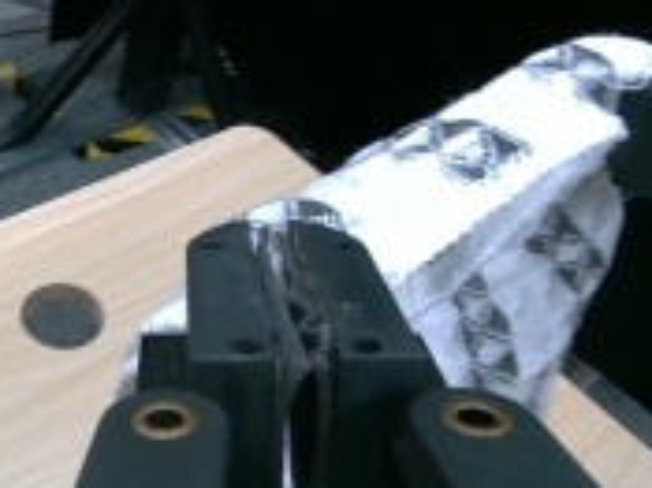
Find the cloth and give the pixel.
(x=486, y=221)
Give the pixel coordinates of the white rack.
This image doesn't seem to have a white rack in it.
